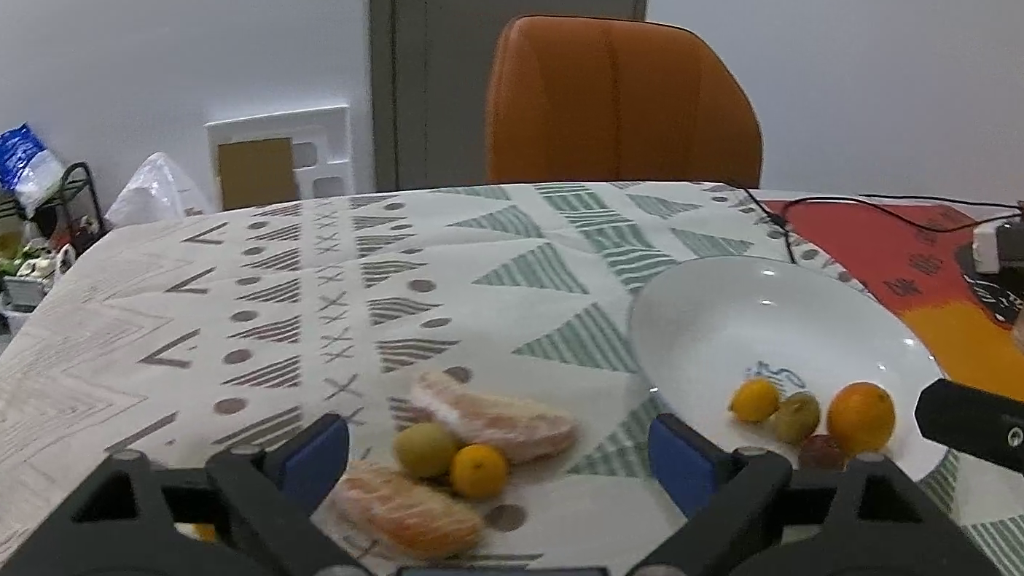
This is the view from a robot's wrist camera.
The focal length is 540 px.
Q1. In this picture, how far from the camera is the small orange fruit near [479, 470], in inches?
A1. The depth is 9 inches.

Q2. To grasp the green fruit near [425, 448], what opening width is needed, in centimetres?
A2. Something like 3 centimetres.

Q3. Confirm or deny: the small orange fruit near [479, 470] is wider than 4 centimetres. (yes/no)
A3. No

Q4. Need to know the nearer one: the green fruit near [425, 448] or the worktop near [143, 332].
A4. The green fruit, by the look of it.

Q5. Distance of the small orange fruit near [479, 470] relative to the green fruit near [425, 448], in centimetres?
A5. About 3 centimetres, straight-line.

